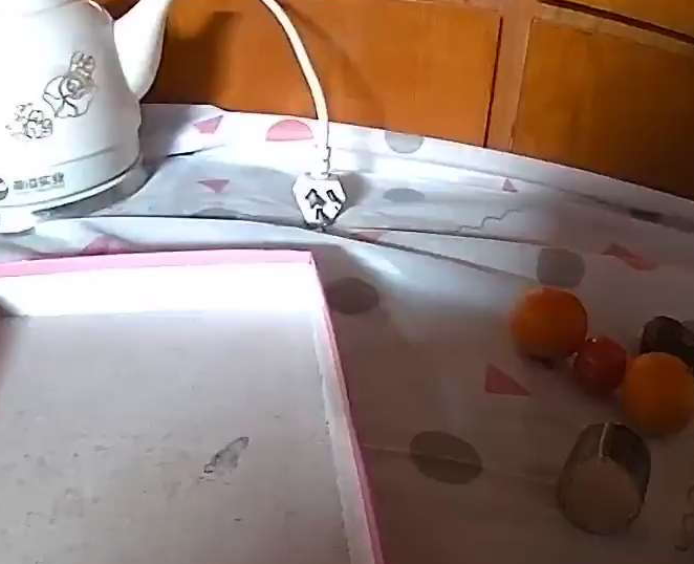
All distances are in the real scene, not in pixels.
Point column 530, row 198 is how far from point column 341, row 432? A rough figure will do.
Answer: 32 cm
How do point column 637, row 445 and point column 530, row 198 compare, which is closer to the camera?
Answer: point column 637, row 445
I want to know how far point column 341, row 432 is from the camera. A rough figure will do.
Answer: 23 cm
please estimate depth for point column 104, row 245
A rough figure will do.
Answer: 36 cm
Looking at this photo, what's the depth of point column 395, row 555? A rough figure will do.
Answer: 20 cm
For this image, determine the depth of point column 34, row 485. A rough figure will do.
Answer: 21 cm
